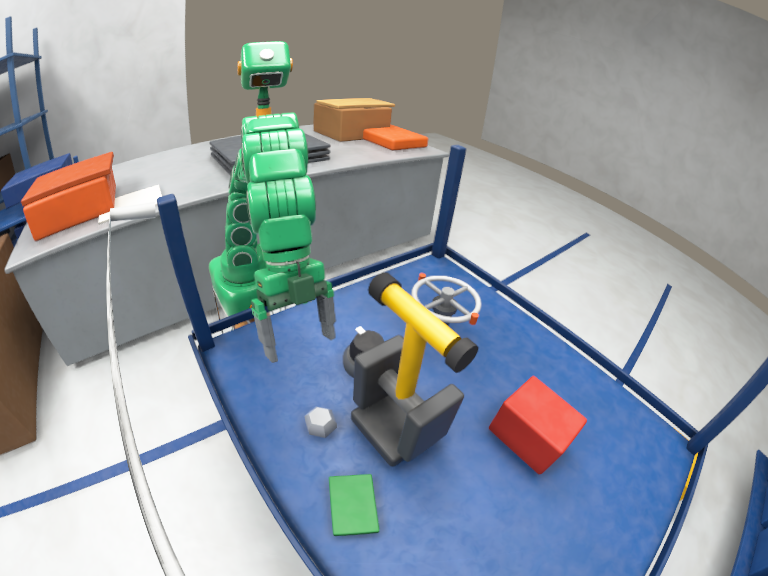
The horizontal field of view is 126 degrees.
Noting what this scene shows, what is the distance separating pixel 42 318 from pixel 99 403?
0.609 meters

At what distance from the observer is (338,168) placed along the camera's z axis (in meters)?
2.173

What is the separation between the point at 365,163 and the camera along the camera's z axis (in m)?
2.291

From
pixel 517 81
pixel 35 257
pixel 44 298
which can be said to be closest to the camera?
pixel 35 257

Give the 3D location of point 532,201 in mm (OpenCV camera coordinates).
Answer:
(2072, -1207, 4488)

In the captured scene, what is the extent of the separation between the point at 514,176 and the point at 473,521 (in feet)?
18.500

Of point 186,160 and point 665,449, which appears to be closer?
point 665,449

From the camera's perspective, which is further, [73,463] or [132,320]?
[132,320]

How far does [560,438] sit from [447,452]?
0.255 metres

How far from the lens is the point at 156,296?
5.985 ft

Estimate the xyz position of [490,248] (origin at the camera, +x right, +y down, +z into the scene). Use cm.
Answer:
(102.9, -38.2, 326.5)

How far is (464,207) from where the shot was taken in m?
3.992

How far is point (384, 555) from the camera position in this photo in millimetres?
530

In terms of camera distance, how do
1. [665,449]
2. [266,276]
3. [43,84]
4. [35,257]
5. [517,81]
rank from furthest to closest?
[517,81]
[43,84]
[35,257]
[665,449]
[266,276]

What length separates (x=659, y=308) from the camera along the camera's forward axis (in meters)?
2.749

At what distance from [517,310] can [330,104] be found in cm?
236.3

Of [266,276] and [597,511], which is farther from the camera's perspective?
[597,511]

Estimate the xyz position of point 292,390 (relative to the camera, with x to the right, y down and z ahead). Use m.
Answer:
(-0.227, 0.255, 0.825)

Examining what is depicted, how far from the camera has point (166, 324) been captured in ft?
6.440

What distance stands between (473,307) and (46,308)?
222.6 cm

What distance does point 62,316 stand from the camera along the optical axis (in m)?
1.425

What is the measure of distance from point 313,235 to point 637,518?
2.322m

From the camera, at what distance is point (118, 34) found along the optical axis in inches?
88.07
